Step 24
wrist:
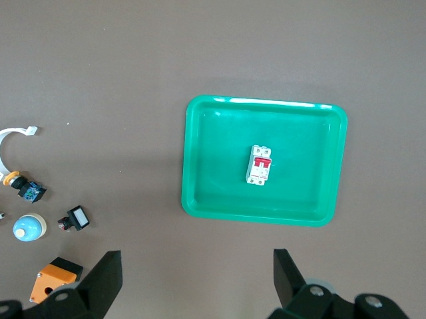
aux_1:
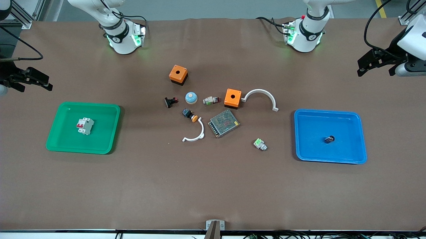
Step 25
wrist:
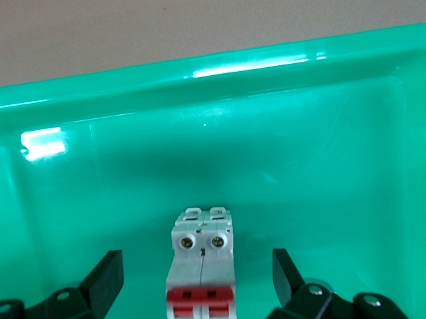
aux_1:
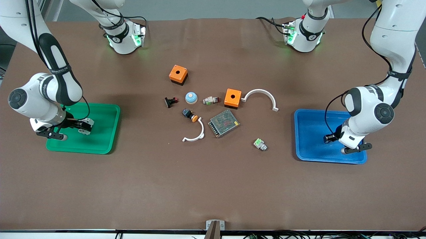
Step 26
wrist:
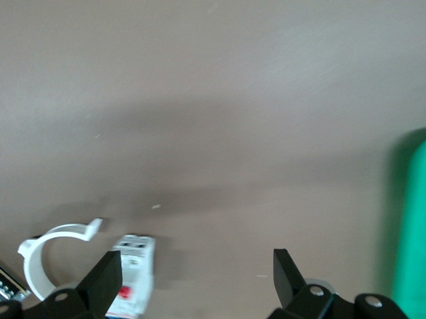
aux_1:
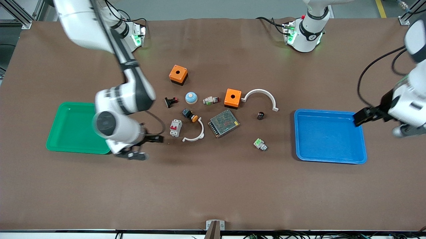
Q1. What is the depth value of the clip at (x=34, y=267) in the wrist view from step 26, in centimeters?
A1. 31.8 cm.

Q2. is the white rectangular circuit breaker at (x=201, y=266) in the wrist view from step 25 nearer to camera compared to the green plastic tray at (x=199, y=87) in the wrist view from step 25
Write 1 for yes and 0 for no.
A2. 1

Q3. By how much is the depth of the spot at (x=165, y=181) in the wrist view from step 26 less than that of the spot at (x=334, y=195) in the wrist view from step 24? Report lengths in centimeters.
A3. 25.3 cm.

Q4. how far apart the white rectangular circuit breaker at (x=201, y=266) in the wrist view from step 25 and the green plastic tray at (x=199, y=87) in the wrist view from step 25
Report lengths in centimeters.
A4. 10.8 cm.

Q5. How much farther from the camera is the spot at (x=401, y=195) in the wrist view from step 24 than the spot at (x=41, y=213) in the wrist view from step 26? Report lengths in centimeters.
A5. 25.4 cm.

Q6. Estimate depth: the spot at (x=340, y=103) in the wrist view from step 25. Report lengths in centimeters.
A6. 17.7 cm.

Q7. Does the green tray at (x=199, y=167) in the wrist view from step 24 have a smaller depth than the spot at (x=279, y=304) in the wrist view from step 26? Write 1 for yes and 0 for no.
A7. 0

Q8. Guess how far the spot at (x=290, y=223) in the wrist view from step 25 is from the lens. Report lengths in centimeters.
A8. 19.0 cm.

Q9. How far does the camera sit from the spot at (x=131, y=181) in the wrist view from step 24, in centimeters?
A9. 59.0 cm.

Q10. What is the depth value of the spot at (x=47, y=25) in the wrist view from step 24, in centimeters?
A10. 54.6 cm.

